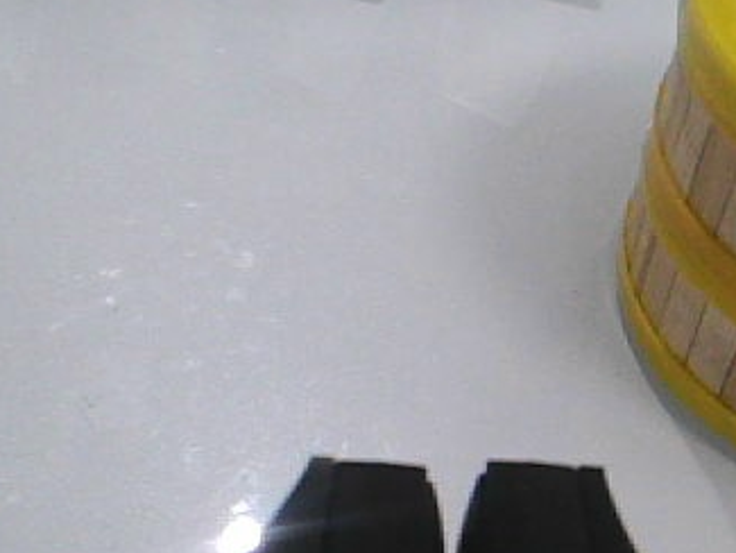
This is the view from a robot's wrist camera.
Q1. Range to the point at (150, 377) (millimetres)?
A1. 414

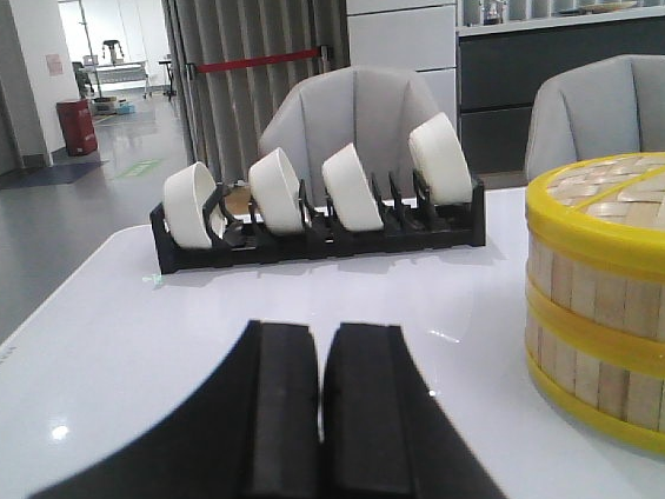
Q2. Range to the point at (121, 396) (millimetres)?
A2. 476

